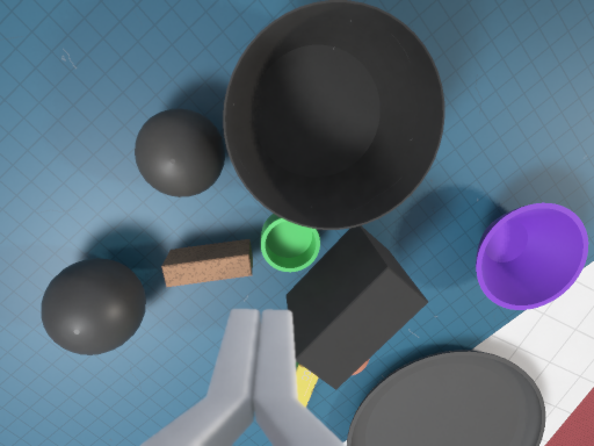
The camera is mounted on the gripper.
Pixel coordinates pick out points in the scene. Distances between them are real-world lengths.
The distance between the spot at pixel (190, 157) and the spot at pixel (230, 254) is 81 millimetres.
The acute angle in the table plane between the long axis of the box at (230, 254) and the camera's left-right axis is 6°.
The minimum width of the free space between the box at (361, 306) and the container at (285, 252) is 11 millimetres.
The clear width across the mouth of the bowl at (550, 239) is 77 millimetres.
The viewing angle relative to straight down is 19°.
